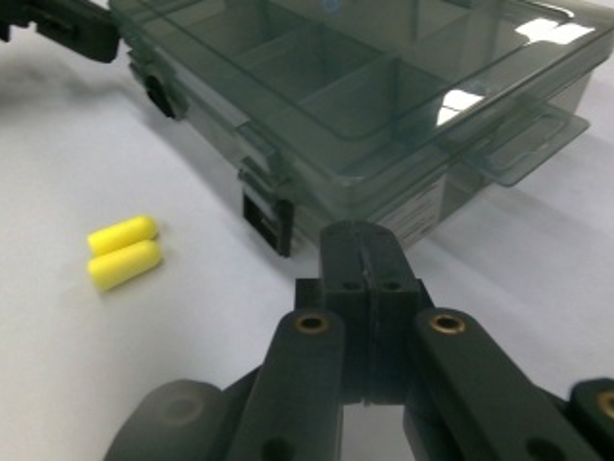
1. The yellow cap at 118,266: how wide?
0.4 inches
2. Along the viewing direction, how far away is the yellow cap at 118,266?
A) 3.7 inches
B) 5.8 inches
B
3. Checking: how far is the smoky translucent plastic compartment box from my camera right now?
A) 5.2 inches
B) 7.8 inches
A
